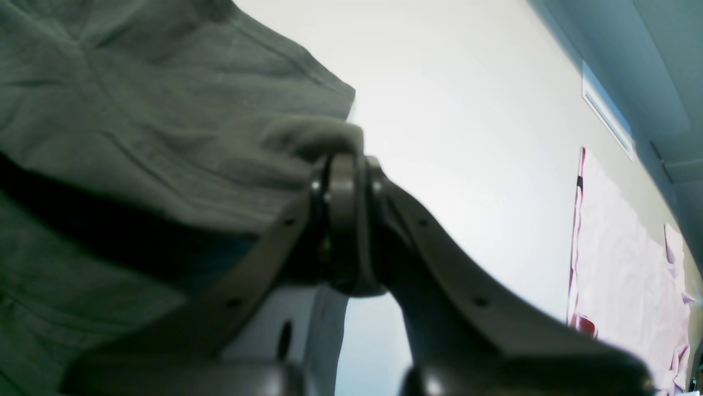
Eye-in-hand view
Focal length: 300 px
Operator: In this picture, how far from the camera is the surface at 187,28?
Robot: 0.181 m.
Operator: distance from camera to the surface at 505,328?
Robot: 0.051 m.
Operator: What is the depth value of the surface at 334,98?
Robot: 0.231 m.
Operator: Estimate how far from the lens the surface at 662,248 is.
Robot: 0.659 m.
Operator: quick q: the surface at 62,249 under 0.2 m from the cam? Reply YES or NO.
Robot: YES.
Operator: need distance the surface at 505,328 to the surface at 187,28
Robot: 0.219 m.
